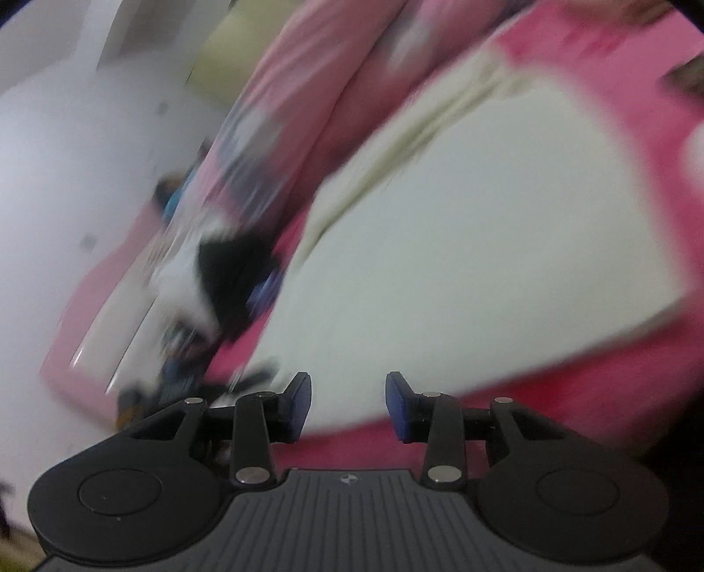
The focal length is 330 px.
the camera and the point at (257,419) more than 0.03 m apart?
yes
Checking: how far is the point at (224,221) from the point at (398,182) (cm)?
Estimated: 56.8 cm.
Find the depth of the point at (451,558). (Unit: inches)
1.4 in from the camera.
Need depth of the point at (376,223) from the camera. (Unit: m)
It's roughly 0.348 m from the lens.
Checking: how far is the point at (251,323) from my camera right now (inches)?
Roughly 22.3 in from the viewpoint.
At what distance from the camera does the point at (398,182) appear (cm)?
36.6 cm, roughly.
